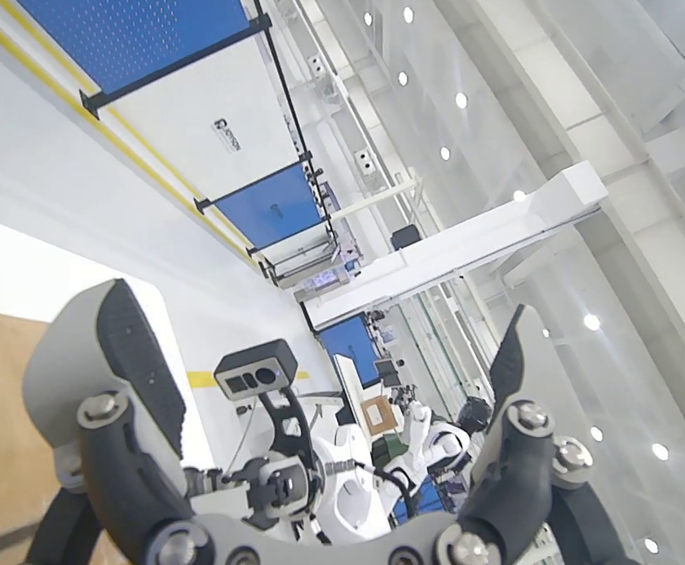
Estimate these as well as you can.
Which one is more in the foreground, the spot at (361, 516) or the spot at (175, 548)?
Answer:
spot at (175, 548)
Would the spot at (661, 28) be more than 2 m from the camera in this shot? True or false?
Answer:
True
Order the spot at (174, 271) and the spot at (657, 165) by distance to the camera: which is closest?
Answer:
spot at (174, 271)
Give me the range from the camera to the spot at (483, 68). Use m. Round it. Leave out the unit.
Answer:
5.6
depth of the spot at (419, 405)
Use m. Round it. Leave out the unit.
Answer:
2.6
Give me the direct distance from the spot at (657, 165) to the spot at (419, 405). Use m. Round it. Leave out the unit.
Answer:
4.4
